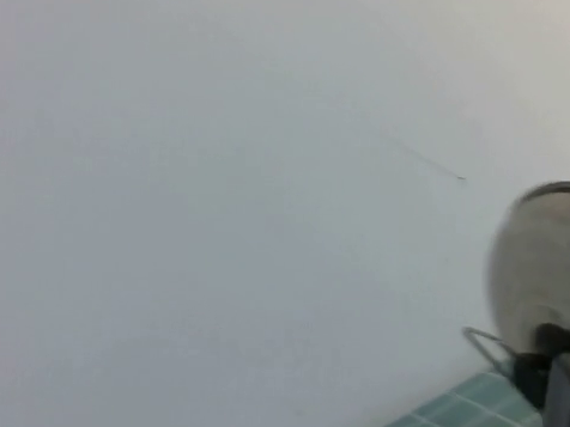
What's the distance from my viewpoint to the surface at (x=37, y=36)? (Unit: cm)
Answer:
57.3 cm
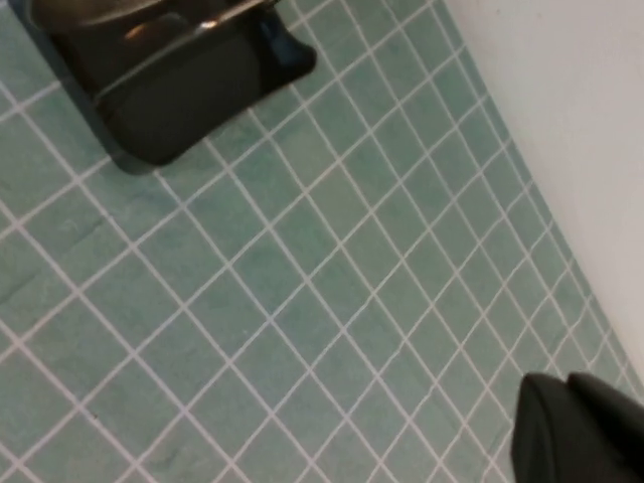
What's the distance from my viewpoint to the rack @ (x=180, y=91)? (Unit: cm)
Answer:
39.2 cm
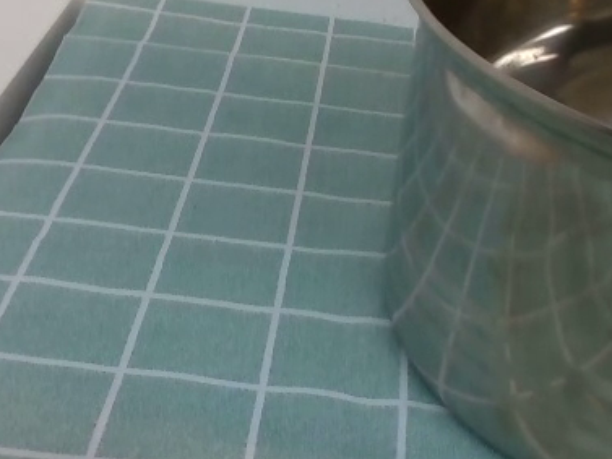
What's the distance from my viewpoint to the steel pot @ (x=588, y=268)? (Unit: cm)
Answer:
26.2 cm
